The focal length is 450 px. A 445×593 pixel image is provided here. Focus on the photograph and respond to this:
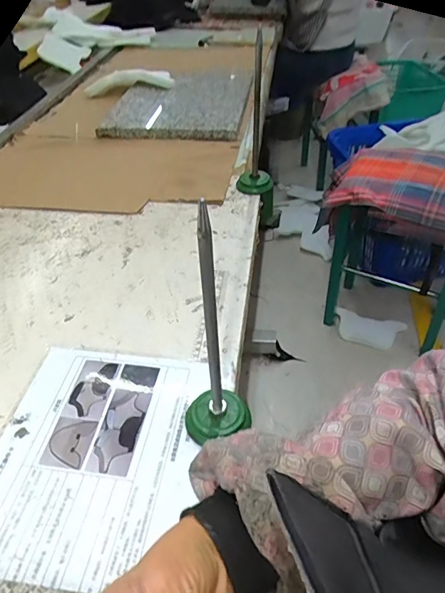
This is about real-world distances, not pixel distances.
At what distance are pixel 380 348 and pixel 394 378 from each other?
3.733 ft

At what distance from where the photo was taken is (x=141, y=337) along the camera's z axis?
0.525 m

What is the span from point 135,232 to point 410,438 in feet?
1.658

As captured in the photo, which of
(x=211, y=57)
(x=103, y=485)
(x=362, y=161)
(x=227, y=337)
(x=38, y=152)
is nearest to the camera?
(x=103, y=485)

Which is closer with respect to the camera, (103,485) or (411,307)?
(103,485)

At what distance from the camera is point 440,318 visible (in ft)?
4.793

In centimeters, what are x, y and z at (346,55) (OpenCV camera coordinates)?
(49.4, -95.5, 179.7)

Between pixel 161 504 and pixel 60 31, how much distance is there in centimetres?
154.3

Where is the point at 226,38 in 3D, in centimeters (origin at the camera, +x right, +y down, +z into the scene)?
(1.3, -87.9, 154.0)

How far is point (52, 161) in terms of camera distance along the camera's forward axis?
33.90 inches

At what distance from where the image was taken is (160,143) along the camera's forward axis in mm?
903

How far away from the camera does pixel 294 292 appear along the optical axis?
1546 millimetres

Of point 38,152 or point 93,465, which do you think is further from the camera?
point 38,152

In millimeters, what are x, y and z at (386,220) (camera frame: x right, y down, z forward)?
(417, -193, 1151)

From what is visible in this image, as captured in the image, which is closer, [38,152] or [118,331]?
[118,331]

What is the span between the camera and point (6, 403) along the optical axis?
46.3cm

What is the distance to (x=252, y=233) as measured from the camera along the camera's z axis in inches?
26.39

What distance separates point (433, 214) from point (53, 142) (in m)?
0.870

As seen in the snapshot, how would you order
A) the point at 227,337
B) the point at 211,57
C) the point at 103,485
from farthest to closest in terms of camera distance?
the point at 211,57
the point at 227,337
the point at 103,485

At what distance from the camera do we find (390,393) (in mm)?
323

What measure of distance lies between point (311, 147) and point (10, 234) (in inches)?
72.83

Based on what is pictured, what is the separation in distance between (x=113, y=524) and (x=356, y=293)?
1344 mm

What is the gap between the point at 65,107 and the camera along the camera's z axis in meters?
1.087
